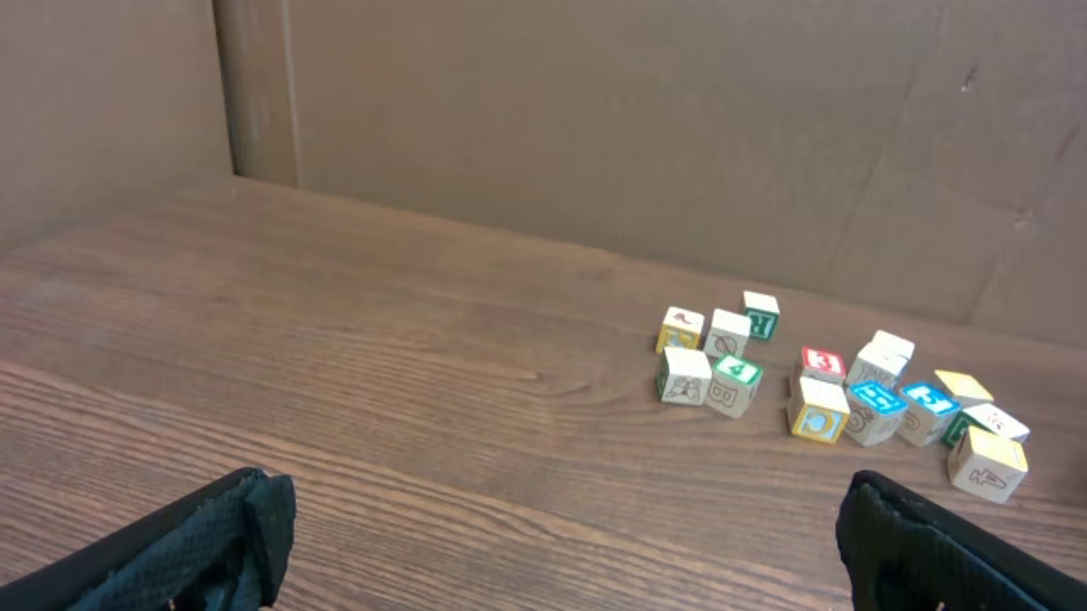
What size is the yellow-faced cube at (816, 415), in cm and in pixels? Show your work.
Real size ≈ 4.2 cm
Opposite edges: (810, 439), (827, 382)
Size in the image = √((827 - 810)² + (439 - 382)²) = 59 px
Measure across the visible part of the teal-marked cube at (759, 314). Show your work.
Real size ≈ 4.1 cm
Opposite edges: (755, 337), (764, 293)
Size in the image = √((764 - 755)² + (337 - 293)²) = 45 px
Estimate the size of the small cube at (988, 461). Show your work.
Real size ≈ 4.1 cm
Opposite edges: (976, 495), (998, 436)
Size in the image = √((998 - 976)² + (495 - 436)²) = 63 px
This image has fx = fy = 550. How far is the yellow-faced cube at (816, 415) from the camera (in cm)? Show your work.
Depth = focal length · real size / size in the image = 550 · 4.2 / 59 = 39.2 cm
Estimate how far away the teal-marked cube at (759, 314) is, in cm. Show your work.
Depth = focal length · real size / size in the image = 550 · 4.1 / 45 = 50.1 cm
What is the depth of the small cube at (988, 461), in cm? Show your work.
Depth = focal length · real size / size in the image = 550 · 4.1 / 63 = 35.8 cm
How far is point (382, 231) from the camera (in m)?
0.602
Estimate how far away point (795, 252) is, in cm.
59.4
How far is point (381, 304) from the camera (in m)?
0.470
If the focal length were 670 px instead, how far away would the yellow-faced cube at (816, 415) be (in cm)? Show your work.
Depth = focal length · real size / size in the image = 670 · 4.2 / 59 = 47.7 cm
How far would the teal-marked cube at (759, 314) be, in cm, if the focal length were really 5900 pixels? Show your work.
Depth = focal length · real size / size in the image = 5900 · 4.1 / 45 = 537.6 cm
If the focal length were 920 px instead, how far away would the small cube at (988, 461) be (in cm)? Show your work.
Depth = focal length · real size / size in the image = 920 · 4.1 / 63 = 59.9 cm
